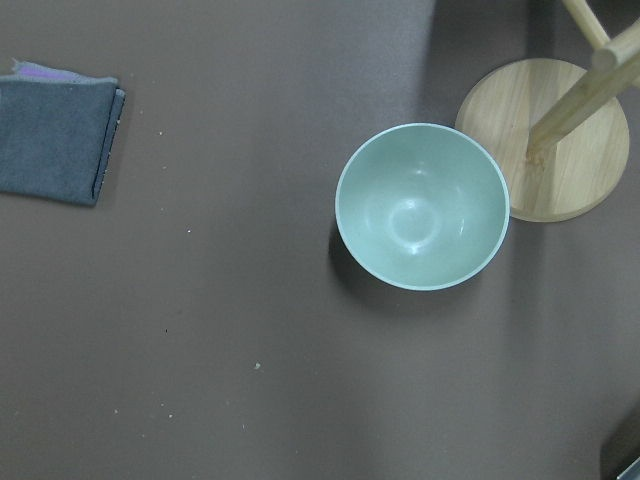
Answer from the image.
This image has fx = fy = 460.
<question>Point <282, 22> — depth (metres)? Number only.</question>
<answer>0.454</answer>
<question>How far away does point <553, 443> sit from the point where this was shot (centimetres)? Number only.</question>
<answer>37.9</answer>
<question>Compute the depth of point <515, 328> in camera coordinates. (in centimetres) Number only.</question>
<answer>39.5</answer>
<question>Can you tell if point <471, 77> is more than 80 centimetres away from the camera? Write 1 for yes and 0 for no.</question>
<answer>0</answer>
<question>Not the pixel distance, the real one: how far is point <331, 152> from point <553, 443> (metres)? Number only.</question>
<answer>0.312</answer>
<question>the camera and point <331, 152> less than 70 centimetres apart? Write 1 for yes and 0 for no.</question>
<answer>1</answer>
